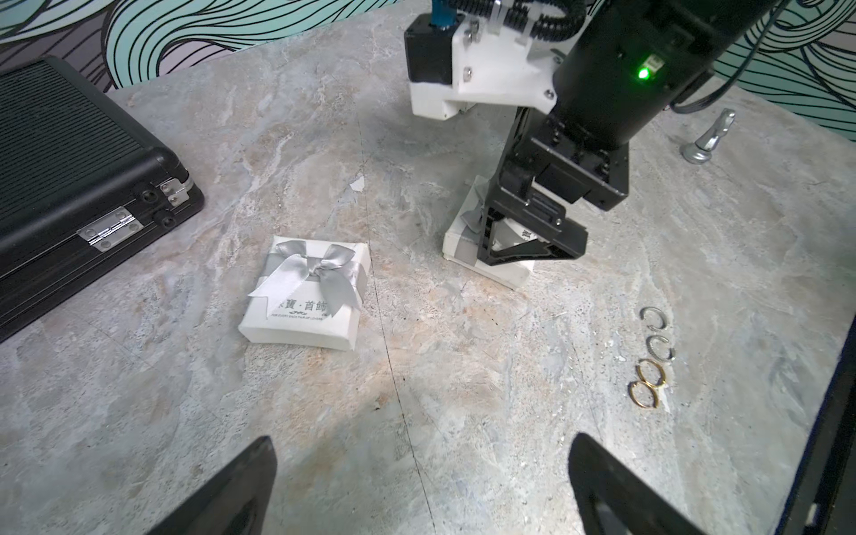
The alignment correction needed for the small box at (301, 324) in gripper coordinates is 0.081m to the left and 0.032m down.
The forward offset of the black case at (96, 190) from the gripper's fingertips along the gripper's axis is 0.160m.
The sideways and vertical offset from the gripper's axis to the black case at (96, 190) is 0.240m to the left and 0.039m up.
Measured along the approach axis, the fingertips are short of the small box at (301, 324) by 0.103m.
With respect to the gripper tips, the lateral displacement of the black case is 0.240m to the left.
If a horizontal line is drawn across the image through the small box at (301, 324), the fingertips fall below it.
